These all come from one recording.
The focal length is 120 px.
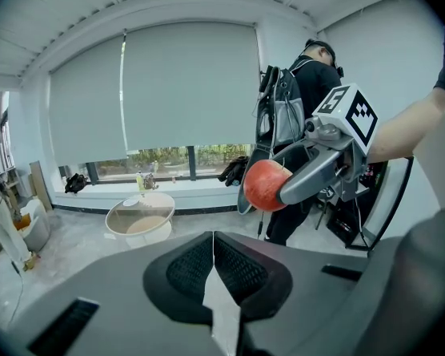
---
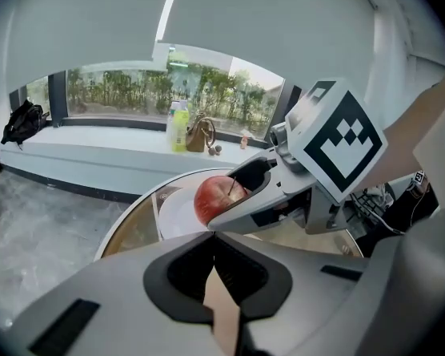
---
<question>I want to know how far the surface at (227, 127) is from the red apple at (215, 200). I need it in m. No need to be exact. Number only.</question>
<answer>0.8</answer>
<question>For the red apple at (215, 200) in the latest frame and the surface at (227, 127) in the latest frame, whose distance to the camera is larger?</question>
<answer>surface at (227, 127) in the latest frame</answer>
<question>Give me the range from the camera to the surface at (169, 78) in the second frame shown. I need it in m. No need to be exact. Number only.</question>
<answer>0.6</answer>
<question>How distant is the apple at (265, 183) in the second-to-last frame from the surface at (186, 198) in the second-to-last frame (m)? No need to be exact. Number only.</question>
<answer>1.5</answer>
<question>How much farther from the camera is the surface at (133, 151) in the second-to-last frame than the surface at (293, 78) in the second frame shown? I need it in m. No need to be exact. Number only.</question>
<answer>0.8</answer>
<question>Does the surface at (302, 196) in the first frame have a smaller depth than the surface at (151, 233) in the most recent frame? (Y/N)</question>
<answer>Y</answer>
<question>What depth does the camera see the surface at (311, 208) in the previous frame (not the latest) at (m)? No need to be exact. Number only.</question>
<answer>1.7</answer>
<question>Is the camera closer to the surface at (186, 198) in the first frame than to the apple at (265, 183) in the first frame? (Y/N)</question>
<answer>N</answer>
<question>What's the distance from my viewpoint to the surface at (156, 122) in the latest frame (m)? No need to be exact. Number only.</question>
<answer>0.7</answer>
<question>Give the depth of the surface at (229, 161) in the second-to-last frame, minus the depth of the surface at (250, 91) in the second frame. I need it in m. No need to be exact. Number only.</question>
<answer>1.1</answer>
